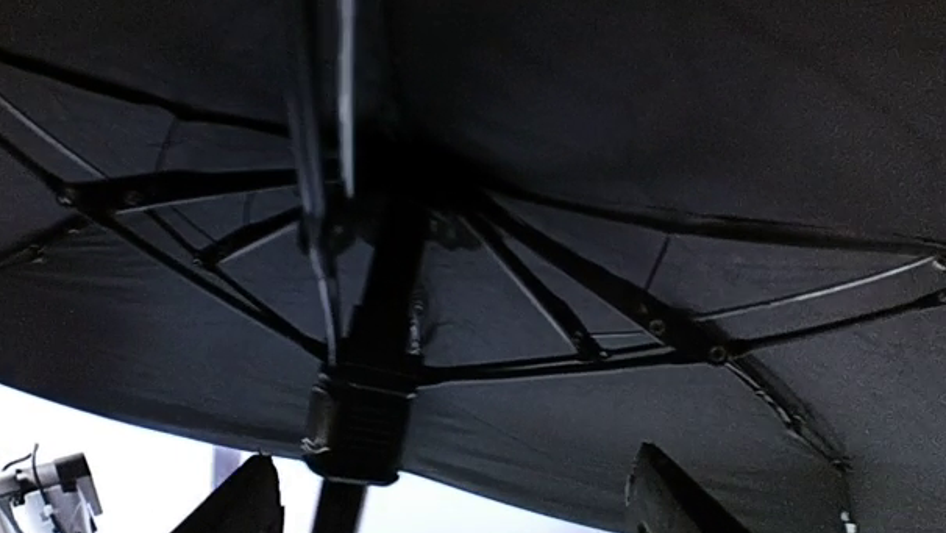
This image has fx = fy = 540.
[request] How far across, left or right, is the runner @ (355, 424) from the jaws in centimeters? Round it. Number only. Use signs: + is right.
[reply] -2
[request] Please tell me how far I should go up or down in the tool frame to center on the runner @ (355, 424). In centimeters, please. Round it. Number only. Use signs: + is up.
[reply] 1
